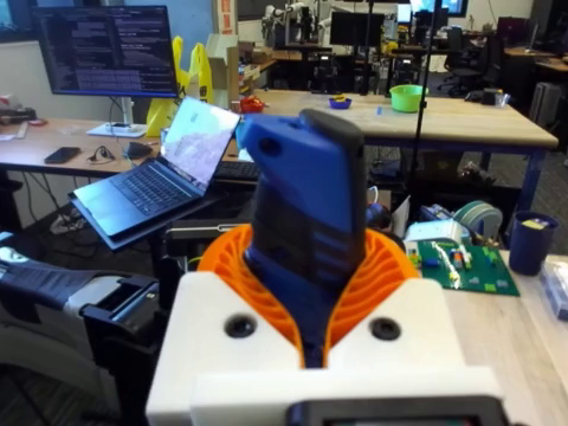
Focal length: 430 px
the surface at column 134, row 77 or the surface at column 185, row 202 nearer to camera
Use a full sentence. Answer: Comparing the surface at column 134, row 77 and the surface at column 185, row 202, the smaller distance from the camera belongs to the surface at column 185, row 202.
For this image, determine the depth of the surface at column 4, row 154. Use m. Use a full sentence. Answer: The surface at column 4, row 154 has a depth from the camera of 1.76 metres.
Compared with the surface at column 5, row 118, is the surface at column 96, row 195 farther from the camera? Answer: No
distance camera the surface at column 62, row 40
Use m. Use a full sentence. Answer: Along the camera's viewing axis, the surface at column 62, row 40 is 1.87 metres out.
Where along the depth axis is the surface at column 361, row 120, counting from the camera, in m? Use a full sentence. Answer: Measured from the camera, the surface at column 361, row 120 is 2.22 metres away.
